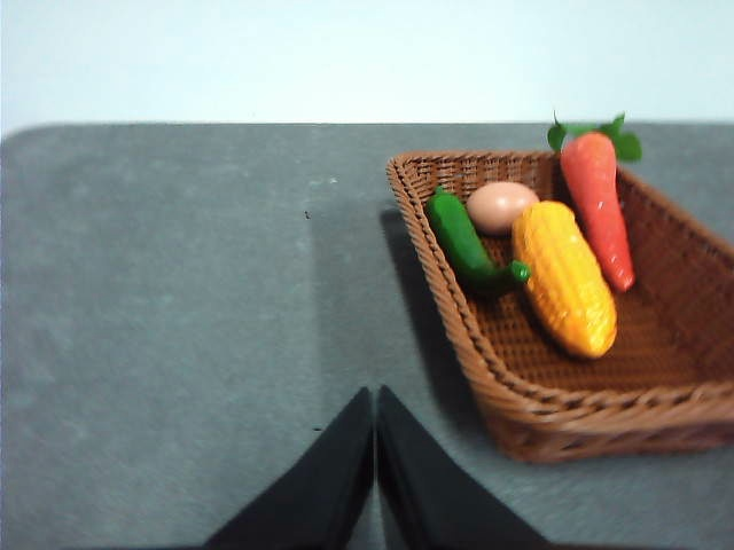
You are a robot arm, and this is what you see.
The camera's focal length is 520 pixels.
the brown wicker basket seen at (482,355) lateral side relative to the gripper: right
the green pepper left-right relation to gripper: right
the yellow-orange corn offset from gripper (L/R): right 109 millimetres
TCP to the green pepper along tool axis: 246 millimetres
the red-orange carrot horizontal side vs hand: right
finger-to-pinkish egg gap: 306 millimetres
